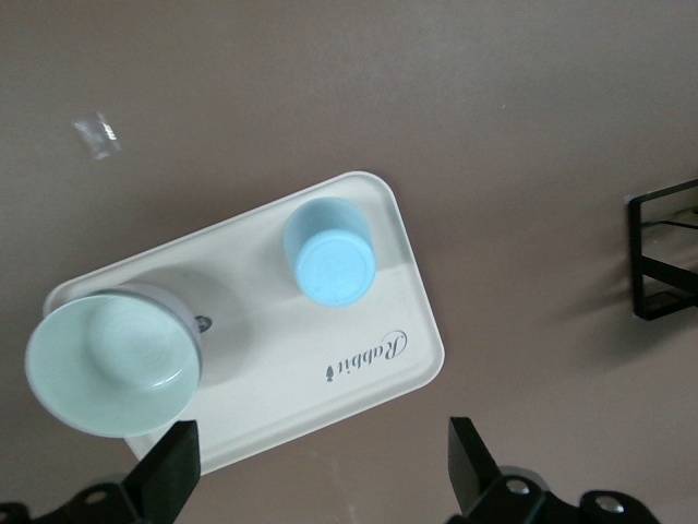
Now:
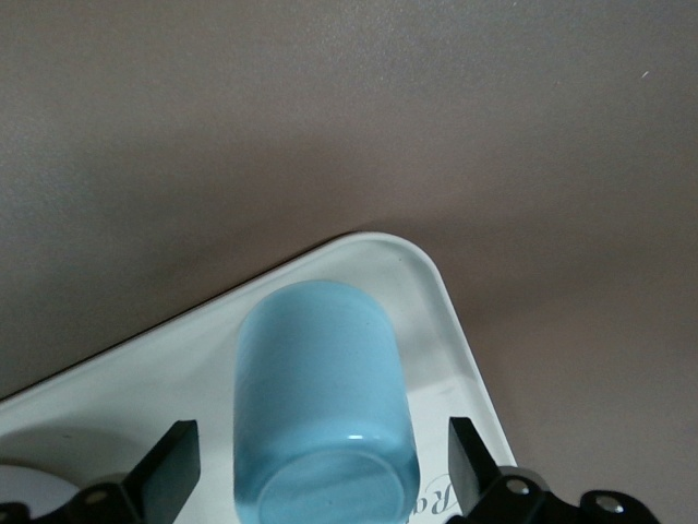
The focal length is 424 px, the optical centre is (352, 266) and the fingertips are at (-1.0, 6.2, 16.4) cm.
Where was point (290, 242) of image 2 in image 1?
[319, 173]
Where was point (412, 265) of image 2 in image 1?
[381, 192]
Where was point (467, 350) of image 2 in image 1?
[409, 248]
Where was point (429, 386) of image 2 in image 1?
[387, 269]
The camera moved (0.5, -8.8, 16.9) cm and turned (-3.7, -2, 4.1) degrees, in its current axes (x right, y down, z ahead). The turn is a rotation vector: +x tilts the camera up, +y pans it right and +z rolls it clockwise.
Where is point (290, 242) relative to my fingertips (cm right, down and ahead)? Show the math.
In image 1: (319, 173)
Lens distortion: small
Corrected for the turn = (319, 173) rotated by (3.7, 2, -4.1) degrees = (326, 146)
Disparity in y = 146 − 242 = -96 px
Pixels from centre = 146 − 266 = -120 px
Depth = (focal length × move down − pixels from centre × move ahead) / disparity = (424 × (-8.8) − (-120) × 16.9) / (-96) = (-3731.2 − (-2028)) / (-96) = -1703.2 / (-96) = 17.7 cm
Right of the camera = (x − centre x) × depth / focal length = (290 − 352) × 17.7 / 424 = -2.6 cm
Down from the camera = (y − centre y) × depth / focal length = (242 − 266) × 17.7 / 424 = -1.0 cm
From the fingertips = (right, down, depth) − fingertips = (-2.6, -1.0, 17.7) − (-1.0, 6.2, 16.4) = (-1.6, -7.2, 1.3) cm
Would the fingertips close on that exact spot? no
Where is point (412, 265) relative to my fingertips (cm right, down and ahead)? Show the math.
In image 1: (381, 192)
Lens distortion: small
Corrected for the turn = (381, 192) rotated by (3.7, 2, -4.1) degrees = (390, 161)
Disparity in y = 161 − 265 = -104 px
Pixels from centre = 161 − 266 = -105 px
Depth = (focal length × move down − pixels from centre × move ahead) / disparity = (424 × (-8.8) − (-105) × 16.9) / (-104) = (-3731.2 − (-1774.5)) / (-104) = -1956.7 / (-104) = 18.8 cm
Right of the camera = (x − centre x) × depth / focal length = (412 − 352) × 18.8 / 424 = 2.7 cm
Down from the camera = (y − centre y) × depth / focal length = (265 − 266) × 18.8 / 424 = 0.0 cm
From the fingertips = (right, down, depth) − fingertips = (2.7, 0.0, 18.8) − (-1.0, 6.2, 16.4) = (3.7, -6.2, 2.4) cm
Would the fingertips close on that exact spot? no
